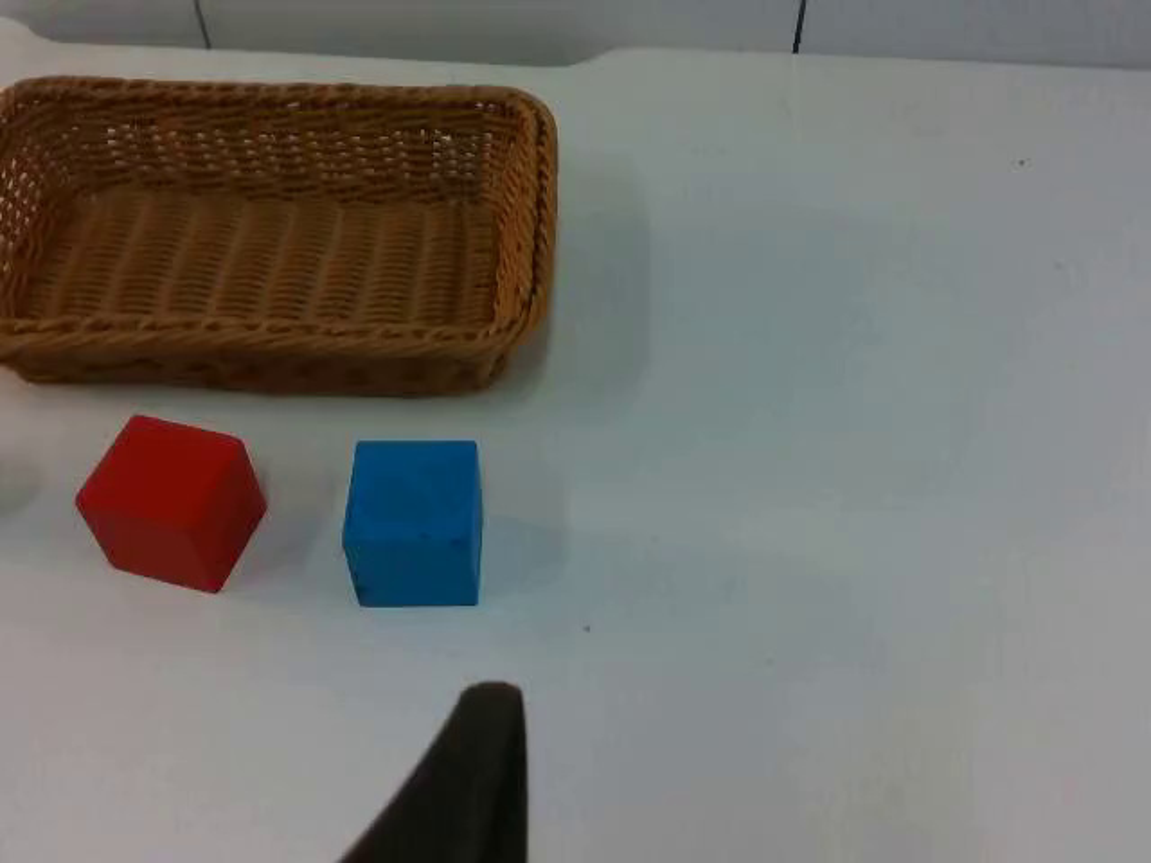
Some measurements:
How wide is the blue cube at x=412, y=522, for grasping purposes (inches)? Something like 2.1 inches.
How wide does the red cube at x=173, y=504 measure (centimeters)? It measures about 7.0 centimeters.
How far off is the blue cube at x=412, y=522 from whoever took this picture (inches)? 16.4 inches or so.
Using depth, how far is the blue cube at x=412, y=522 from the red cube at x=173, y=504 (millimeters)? I get 94 millimeters.
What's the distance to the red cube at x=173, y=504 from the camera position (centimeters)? Estimated at 42.6 centimeters.
